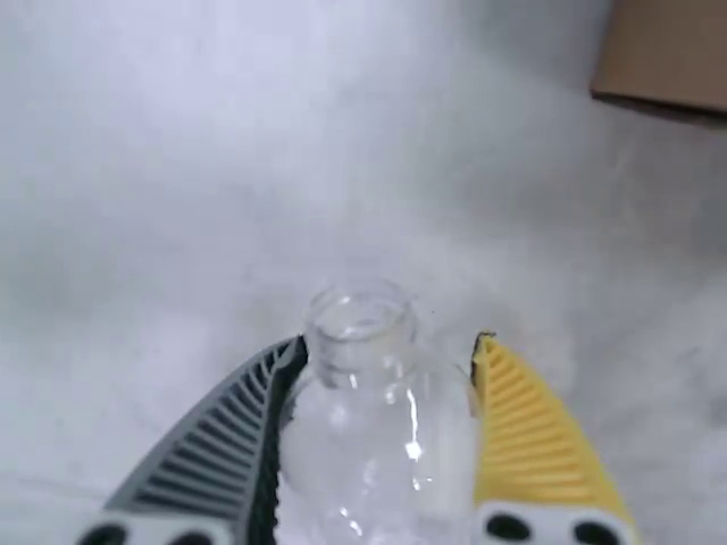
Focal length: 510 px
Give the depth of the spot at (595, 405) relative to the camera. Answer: It's 14.5 cm away.
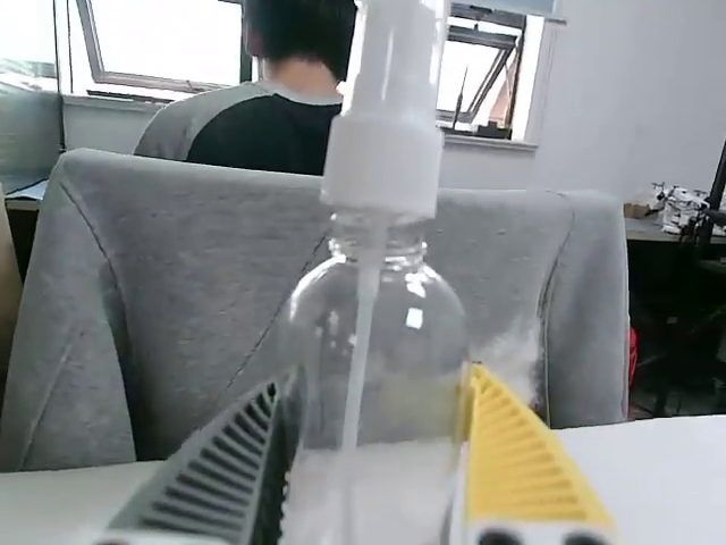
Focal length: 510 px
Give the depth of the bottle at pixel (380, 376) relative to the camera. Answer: It's 10.1 cm away.
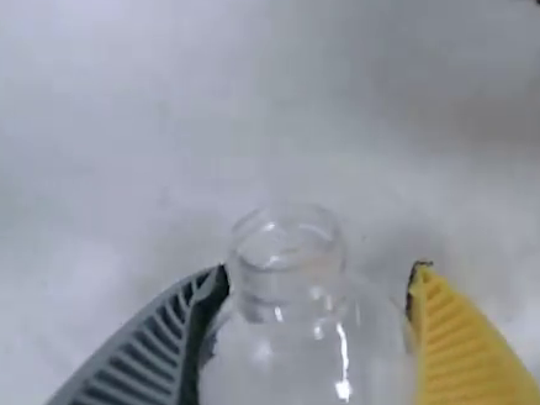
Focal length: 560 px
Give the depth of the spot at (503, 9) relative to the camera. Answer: It's 12.1 cm away.
